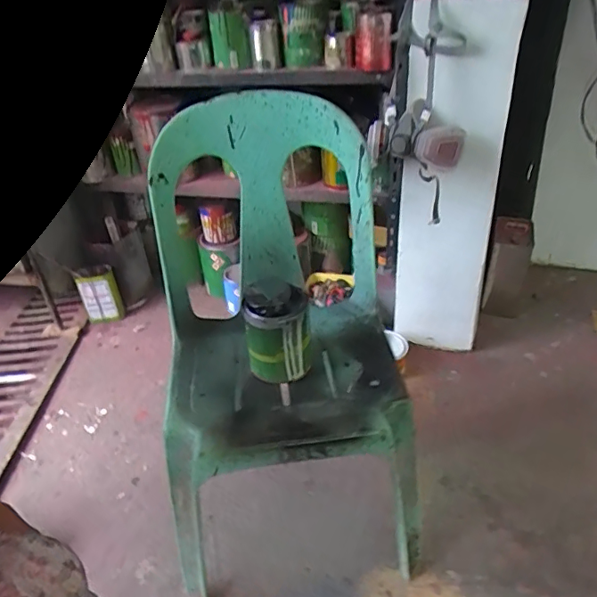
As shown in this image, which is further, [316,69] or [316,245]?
[316,245]

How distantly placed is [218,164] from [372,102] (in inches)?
23.73

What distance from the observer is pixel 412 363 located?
4.795 feet

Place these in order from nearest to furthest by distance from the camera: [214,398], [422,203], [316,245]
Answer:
[214,398], [422,203], [316,245]

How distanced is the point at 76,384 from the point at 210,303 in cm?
51.2

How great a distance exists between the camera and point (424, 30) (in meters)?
1.18

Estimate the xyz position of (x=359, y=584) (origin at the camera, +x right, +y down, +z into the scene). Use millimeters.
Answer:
(115, 538, 977)

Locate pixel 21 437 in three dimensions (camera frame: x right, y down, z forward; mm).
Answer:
(-742, 372, 1391)

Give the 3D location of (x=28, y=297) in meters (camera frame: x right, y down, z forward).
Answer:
(-0.994, -0.005, 1.914)

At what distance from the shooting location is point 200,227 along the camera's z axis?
1832 millimetres

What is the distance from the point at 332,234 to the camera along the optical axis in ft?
5.82

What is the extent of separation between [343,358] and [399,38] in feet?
2.62

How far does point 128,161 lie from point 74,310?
21.16 inches

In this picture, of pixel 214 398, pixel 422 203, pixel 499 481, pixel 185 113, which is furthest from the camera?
pixel 422 203

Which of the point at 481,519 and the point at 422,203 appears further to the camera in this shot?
the point at 422,203

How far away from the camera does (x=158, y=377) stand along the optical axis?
152.4 centimetres

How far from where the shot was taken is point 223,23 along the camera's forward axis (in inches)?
57.77

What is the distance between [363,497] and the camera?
110.6cm

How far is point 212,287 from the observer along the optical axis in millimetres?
1803

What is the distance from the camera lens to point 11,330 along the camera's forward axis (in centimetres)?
184.7

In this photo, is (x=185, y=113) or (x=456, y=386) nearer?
(x=185, y=113)

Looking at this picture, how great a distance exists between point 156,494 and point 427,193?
95.2cm

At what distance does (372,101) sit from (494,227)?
55.5 cm
